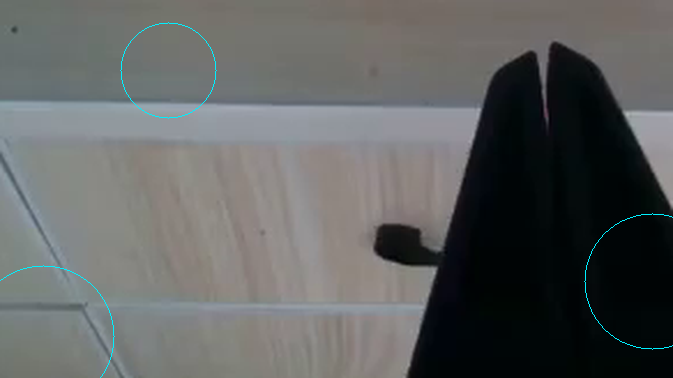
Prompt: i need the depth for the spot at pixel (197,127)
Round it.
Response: 30 cm

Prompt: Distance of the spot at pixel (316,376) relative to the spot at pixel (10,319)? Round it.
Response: 15 cm

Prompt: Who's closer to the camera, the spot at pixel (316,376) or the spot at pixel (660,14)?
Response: the spot at pixel (660,14)

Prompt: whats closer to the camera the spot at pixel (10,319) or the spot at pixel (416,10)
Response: the spot at pixel (416,10)

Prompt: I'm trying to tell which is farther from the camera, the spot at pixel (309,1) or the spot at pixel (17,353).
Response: the spot at pixel (17,353)

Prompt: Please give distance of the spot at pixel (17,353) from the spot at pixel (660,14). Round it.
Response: 35 cm

